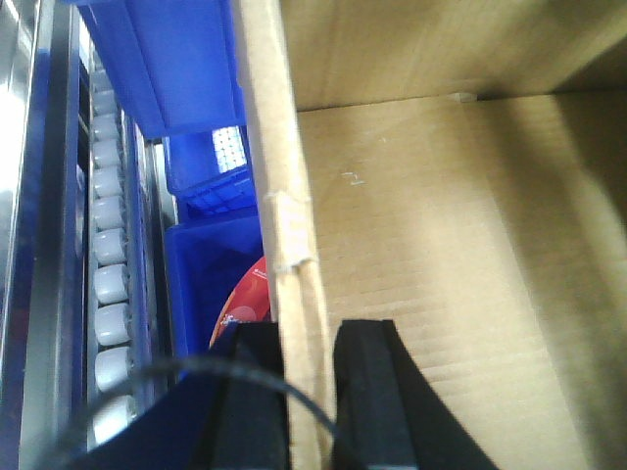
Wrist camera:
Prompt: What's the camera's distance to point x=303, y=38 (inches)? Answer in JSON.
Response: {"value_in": 10.4}

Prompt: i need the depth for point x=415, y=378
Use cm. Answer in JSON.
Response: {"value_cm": 8.9}

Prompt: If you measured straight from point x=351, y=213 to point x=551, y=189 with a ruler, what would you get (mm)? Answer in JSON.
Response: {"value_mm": 138}

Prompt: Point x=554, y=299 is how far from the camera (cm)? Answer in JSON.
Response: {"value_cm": 30.6}

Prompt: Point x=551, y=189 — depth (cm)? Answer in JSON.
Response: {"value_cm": 33.2}

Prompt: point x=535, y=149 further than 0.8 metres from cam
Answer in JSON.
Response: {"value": false}

